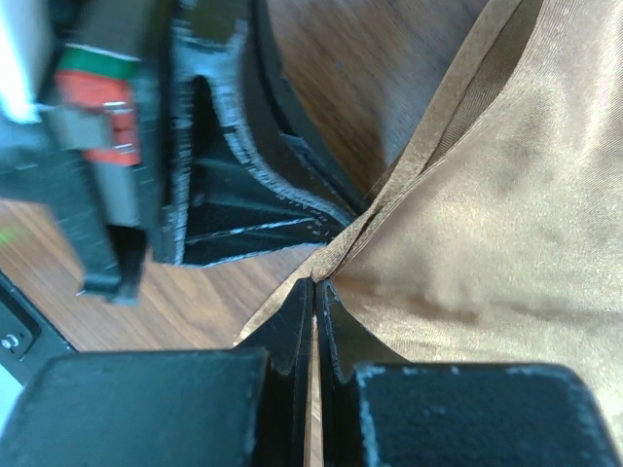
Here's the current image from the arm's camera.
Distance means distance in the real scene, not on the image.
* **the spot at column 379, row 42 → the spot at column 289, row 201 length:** 0.071 m
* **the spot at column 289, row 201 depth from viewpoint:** 0.130 m
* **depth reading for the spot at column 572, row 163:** 0.136 m
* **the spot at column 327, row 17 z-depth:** 0.146 m
